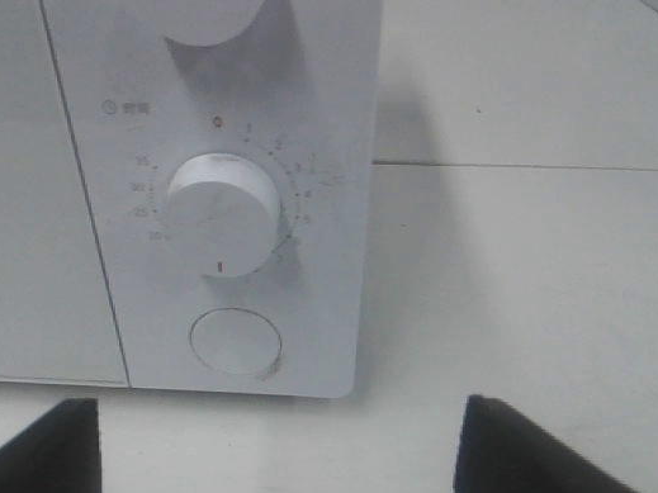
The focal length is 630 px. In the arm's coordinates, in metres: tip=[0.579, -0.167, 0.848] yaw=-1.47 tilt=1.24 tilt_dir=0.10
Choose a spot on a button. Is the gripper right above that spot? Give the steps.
Button: at (237, 341)
Spot straight below the gripper: below the image
Offset right in the image ≈ -0.013 m
Offset up in the image ≈ 0.101 m
Image right, in the arm's axes = (cos(yaw), sin(yaw)) = (cos(-1.47), sin(-1.47)) = (0.101, -0.995)
Image up, in the arm's axes = (-sin(yaw), cos(yaw)) = (0.995, 0.101)
Move = offset right * image right + offset up * image up = -0.013 * (0.101, -0.995) + 0.101 * (0.995, 0.101) = (0.099, 0.023) m
New position = tip + move = (0.579, -0.167) + (0.099, 0.023) = (0.678, -0.144) m
Length of the move = sqrt(0.099^2 + 0.023^2) = 0.102 m
Lined up (within 0.02 m)? 0.102 >= 0.02, so no
